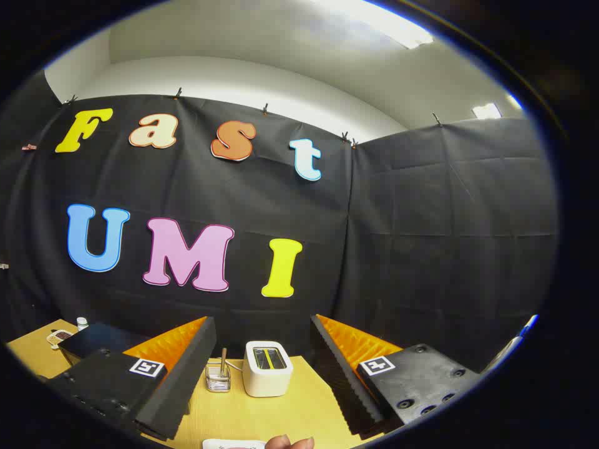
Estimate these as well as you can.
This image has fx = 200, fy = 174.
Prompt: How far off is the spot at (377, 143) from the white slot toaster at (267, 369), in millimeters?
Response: 1327

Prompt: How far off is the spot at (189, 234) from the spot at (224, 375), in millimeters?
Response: 624

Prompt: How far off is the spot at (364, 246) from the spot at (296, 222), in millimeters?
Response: 371

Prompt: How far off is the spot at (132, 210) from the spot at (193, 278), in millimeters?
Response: 415

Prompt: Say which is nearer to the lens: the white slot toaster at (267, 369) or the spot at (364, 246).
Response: white slot toaster at (267, 369)

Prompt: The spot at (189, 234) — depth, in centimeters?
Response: 72.8

